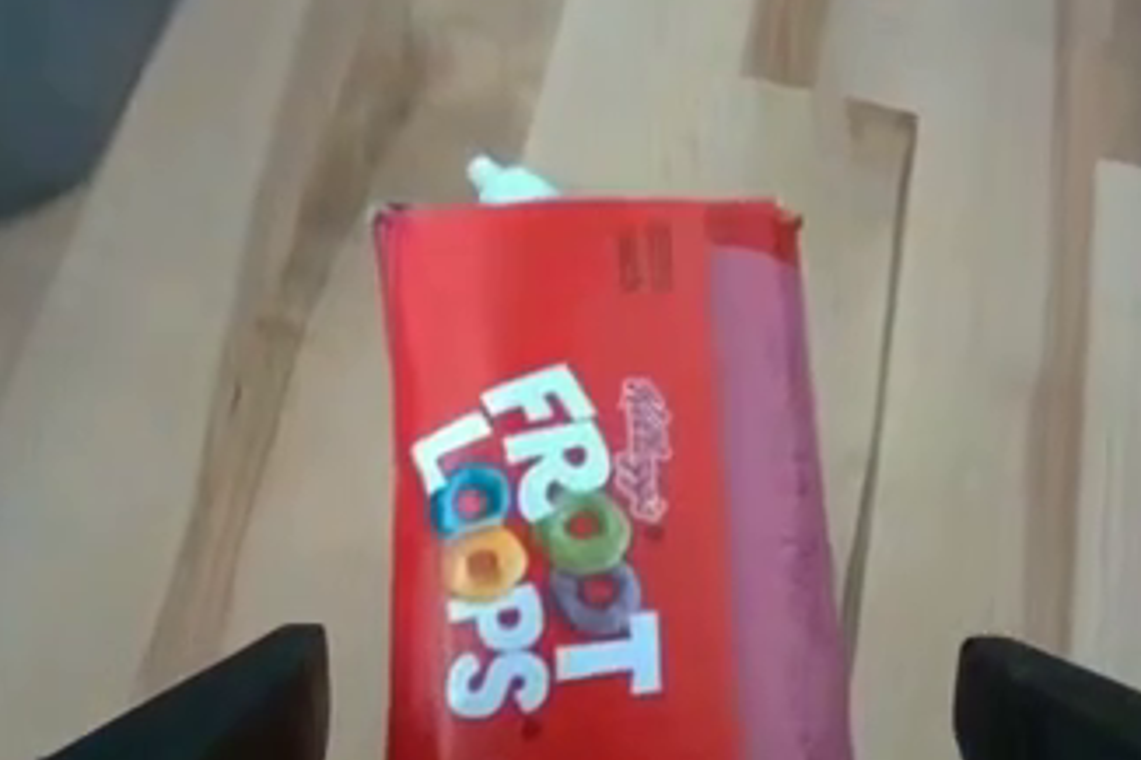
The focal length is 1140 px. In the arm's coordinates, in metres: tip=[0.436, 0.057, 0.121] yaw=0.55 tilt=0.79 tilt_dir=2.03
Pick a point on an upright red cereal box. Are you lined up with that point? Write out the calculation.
Upright red cereal box: at (614, 698)
Where the gripper would land if lowered straight down: (650, 677)
Error right in the image ≈ -0.007 m
Error up in the image ≈ -0.007 m
Image right, in the arm's axes = (cos(yaw), sin(yaw)) = (cos(0.55), sin(0.55)) = (0.853, 0.523)
Image up, in the arm's axes = (-sin(yaw), cos(yaw)) = (-0.523, 0.853)
Move = error right × image right + error up × image up = -0.007 × (0.853, 0.523) + (-0.007) × (-0.523, 0.853) = (-0.002, -0.010) m
Target = tip + move = (0.436, 0.057) + (-0.002, -0.010) = (0.434, 0.047) m
Distance to move = √((-0.002)² + (-0.010)²) = 0.010 m
Lined up (within 0.02 m)? 0.010 < 0.02, so yes
